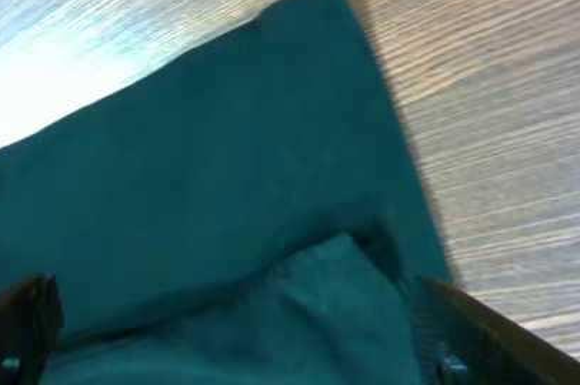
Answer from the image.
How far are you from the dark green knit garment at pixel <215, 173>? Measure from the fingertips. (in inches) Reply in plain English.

It measures 7.3 in.

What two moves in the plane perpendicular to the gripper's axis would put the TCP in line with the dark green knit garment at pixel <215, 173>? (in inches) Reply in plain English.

Move the gripper 0.5 in left and 2.8 in down.

